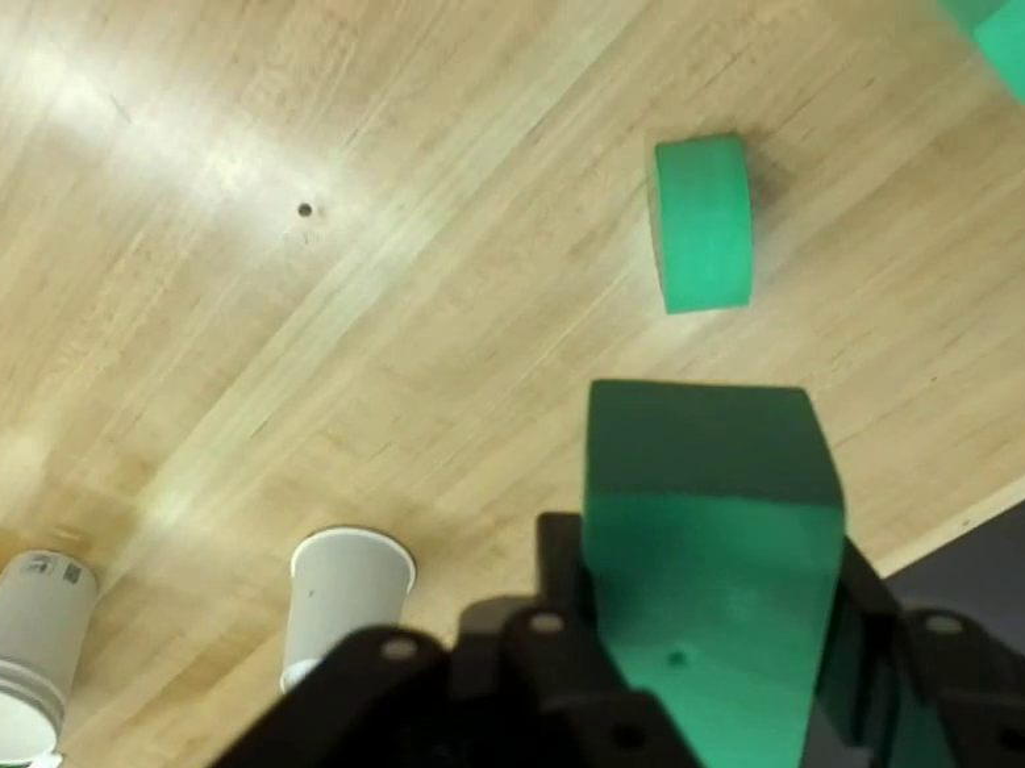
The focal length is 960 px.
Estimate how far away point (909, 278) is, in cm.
46.4
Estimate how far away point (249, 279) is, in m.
0.472
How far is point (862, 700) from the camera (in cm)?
13.9
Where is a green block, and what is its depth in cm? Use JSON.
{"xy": [711, 524], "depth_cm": 14.1}
